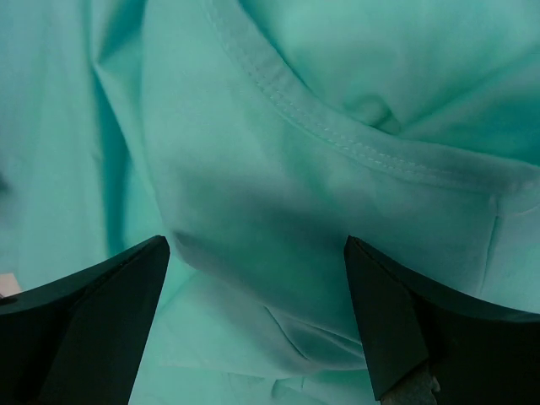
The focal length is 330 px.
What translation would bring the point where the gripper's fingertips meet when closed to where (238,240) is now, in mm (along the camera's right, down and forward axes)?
(-9, -1, 7)

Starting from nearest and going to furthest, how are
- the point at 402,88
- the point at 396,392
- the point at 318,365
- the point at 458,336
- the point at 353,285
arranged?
the point at 458,336, the point at 396,392, the point at 402,88, the point at 353,285, the point at 318,365

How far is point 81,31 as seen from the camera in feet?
0.534

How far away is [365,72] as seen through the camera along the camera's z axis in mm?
121

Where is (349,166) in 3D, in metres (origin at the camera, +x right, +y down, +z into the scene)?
(0.031, -0.016, 0.130)

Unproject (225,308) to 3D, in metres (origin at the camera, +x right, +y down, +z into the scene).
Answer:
(-0.026, 0.060, 0.196)

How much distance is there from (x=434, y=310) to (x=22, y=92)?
0.257 m

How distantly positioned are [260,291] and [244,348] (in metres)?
0.057

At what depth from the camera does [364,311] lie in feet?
0.400

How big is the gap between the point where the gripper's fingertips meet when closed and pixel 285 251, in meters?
0.015

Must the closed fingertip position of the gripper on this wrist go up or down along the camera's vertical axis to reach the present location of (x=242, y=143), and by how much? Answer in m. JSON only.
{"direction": "up", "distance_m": 0.043}

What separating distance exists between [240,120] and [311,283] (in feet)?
0.265

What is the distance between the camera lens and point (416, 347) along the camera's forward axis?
0.262 ft

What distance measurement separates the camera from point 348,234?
0.143 meters

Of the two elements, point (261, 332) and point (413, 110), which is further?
point (261, 332)

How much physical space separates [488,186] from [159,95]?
0.137 m

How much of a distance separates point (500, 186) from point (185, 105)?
0.415ft

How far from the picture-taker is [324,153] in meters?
0.133

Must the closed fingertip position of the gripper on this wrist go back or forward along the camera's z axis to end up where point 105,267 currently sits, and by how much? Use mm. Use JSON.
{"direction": "back", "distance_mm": 46}

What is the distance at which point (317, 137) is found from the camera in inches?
5.17

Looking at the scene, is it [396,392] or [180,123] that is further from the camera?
[180,123]

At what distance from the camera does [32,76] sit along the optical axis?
0.199 m

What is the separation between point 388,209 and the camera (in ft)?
0.429

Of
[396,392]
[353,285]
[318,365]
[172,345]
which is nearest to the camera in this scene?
[396,392]

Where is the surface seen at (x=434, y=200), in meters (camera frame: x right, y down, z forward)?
(0.062, -0.003, 0.125)

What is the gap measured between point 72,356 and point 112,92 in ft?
0.436

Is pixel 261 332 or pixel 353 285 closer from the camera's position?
pixel 353 285
